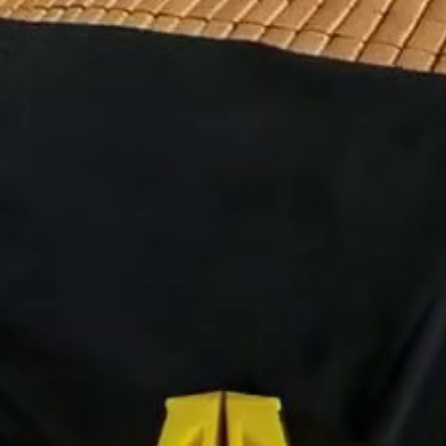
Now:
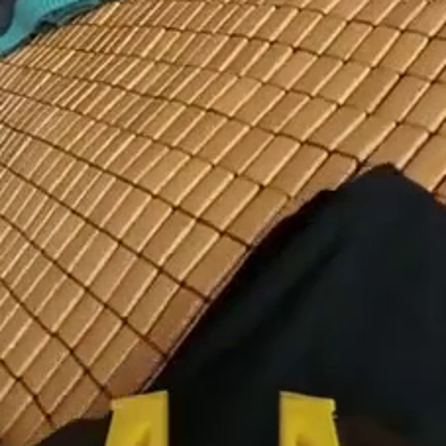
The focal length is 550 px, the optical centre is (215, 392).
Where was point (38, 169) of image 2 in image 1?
out of view
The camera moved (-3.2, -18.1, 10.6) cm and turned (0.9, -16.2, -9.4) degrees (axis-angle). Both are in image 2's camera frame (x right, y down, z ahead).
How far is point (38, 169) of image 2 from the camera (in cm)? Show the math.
Same point in image 1: out of view, so can't triangulate
Depth by eye ≈ 45.9 cm
